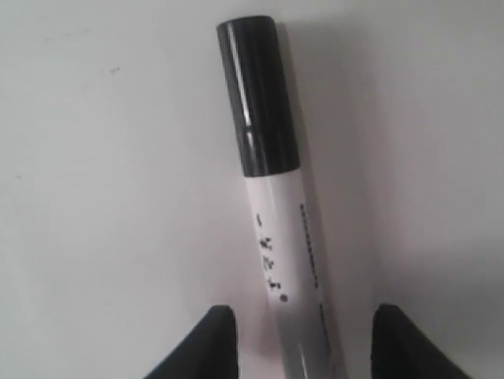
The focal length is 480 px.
What is the full left/right, up/down, forward/back move of the jaws toward the marker at (248,39) (mm)? Use signs: + is left and up and forward. [12, 70, 11]
